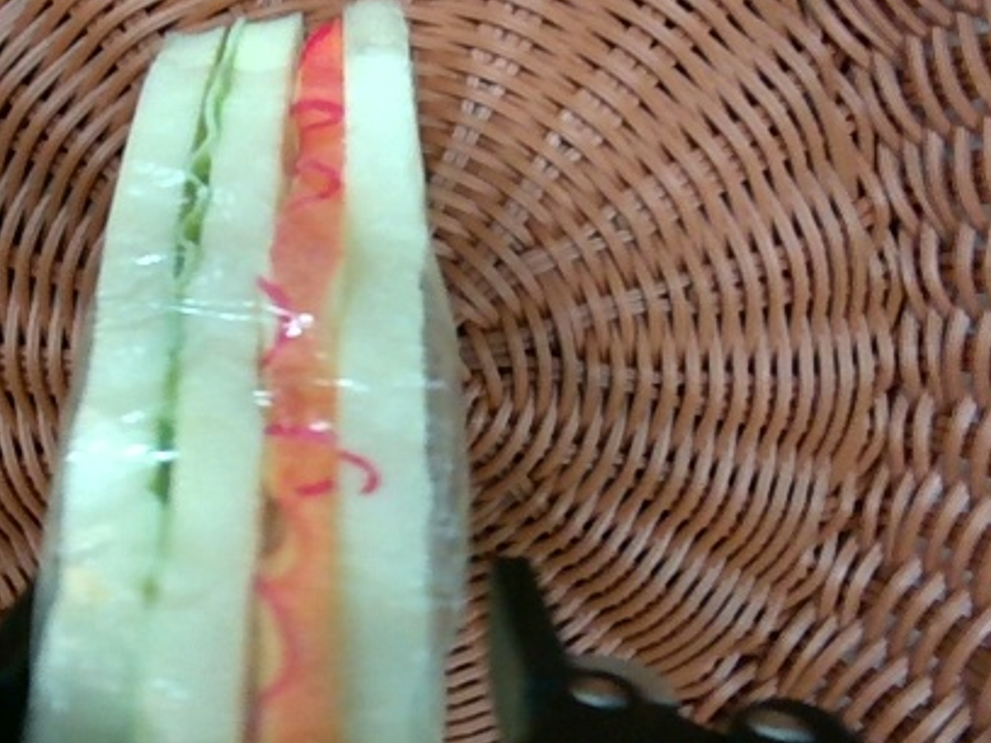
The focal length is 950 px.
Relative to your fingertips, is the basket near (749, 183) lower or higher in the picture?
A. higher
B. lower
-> A
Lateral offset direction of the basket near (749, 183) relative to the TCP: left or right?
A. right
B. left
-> A
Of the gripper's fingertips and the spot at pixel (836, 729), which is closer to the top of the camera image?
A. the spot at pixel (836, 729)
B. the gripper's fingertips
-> B
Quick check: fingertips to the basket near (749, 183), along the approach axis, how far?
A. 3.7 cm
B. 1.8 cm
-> A
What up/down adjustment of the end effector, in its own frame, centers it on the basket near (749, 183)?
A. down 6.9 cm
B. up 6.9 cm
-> B
